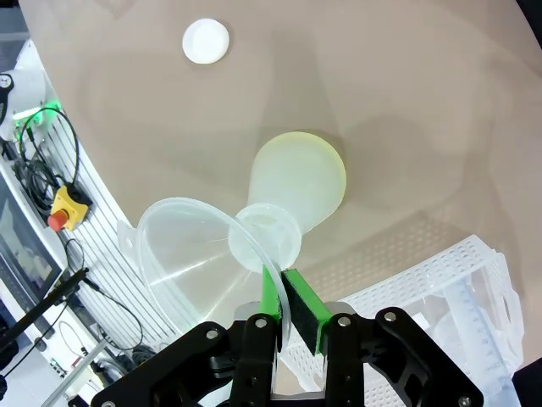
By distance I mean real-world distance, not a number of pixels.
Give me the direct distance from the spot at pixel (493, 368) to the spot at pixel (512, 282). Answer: 21.1 centimeters
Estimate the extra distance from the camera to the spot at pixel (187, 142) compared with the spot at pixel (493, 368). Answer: 18.0 centimeters
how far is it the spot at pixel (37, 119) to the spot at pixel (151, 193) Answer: 45.4 centimeters
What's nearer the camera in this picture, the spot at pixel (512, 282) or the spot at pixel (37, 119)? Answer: the spot at pixel (512, 282)
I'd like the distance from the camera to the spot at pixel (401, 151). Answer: 30.8 centimeters
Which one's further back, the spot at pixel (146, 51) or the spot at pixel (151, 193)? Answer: the spot at pixel (151, 193)
